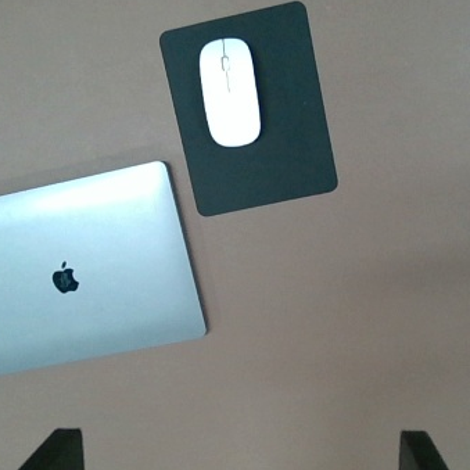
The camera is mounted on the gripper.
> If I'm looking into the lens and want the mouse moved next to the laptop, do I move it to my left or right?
right
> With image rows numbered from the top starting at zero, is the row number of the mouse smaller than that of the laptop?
yes
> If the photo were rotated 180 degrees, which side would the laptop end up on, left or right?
right
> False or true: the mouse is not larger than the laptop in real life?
true
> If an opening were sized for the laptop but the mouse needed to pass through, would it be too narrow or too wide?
too wide
